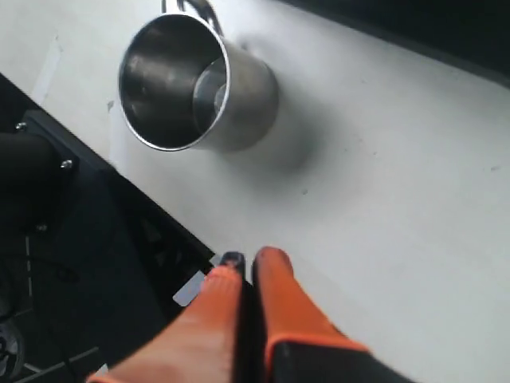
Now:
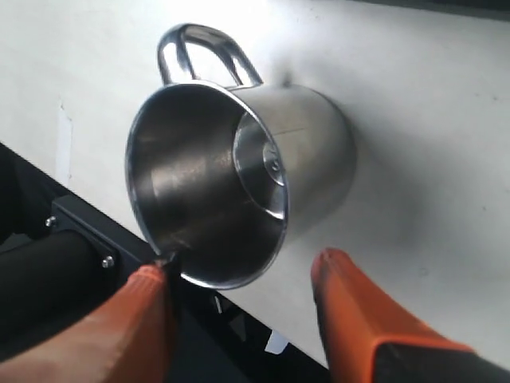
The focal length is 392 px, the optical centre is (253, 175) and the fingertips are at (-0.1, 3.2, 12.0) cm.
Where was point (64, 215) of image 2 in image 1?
[34, 123]
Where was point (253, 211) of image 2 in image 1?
[192, 127]
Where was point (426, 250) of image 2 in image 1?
[308, 177]
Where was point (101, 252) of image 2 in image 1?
[63, 155]
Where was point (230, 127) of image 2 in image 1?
[201, 65]
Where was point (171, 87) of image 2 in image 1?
[179, 15]
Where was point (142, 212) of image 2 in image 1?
[122, 83]
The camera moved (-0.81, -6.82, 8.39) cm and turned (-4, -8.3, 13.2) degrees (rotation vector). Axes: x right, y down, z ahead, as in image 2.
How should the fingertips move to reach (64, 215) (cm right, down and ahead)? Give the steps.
Match in image 1: (34, 123)
Lens distortion: small
Without the rotation = (34, 123) rotated by (4, 8.3, -13.2) degrees = (93, 142)
Disparity in y = 142 - 215 = -73 px
Pixels from centre = 142 - 175 = -33 px
Depth = (focal length · move down - pixels from centre · move ahead) / disparity = (392 · (-6.82) - (-33) · 8.39) / (-73) = (-2673.44 - (-276.87)) / (-73) = -2396.57 / (-73) = 32.8 cm
Right of the camera = (x - centre x) · depth / focal length = (64 - 253) · 32.8 / 392 = -15.8 cm
Down from the camera = (y - centre y) · depth / focal length = (215 - 175) · 32.8 / 392 = 3.3 cm
Offset = (right, down, depth) - fingertips = (-15.8, 3.3, 32.8) - (-0.1, 3.2, 12.0) = (-15.7, 0.1, 20.8) cm
Between the fingers? no
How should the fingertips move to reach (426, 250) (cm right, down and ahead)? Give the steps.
Match in image 1: (308, 177)
Lens distortion: small
Without the rotation = (308, 177) rotated by (4, 8.3, -13.2) degrees = (363, 130)
Disparity in y = 130 - 250 = -120 px
Pixels from centre = 130 - 175 = -45 px
Depth = (focal length · move down - pixels from centre · move ahead) / disparity = (392 · (-6.82) - (-45) · 8.39) / (-120) = (-2673.44 - (-377.55)) / (-120) = -2295.89 / (-120) = 19.1 cm
Right of the camera = (x - centre x) · depth / focal length = (426 - 253) · 19.1 / 392 = 8.4 cm
Down from the camera = (y - centre y) · depth / focal length = (250 - 175) · 19.1 / 392 = 3.7 cm
Offset = (right, down, depth) - fingertips = (8.4, 3.7, 19.1) - (-0.1, 3.2, 12.0) = (8.5, 0.5, 7.1) cm
Between the fingers? no
